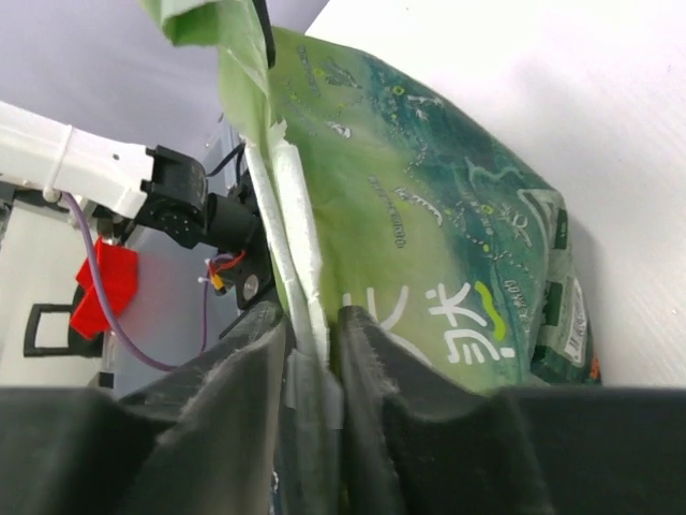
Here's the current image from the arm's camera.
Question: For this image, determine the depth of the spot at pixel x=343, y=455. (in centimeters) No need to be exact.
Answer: 11 centimeters

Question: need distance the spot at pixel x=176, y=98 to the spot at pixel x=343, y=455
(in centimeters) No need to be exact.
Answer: 74 centimeters

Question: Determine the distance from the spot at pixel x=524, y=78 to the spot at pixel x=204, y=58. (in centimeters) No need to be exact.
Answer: 52 centimeters

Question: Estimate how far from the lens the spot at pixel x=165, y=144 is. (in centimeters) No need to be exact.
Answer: 79 centimeters

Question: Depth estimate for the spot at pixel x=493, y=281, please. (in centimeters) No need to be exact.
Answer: 19 centimeters

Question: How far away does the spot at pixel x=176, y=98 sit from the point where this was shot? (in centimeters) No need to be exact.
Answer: 73 centimeters

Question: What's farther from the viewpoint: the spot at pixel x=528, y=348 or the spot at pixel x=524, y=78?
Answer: The spot at pixel x=524, y=78

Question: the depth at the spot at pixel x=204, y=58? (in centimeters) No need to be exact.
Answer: 69 centimeters

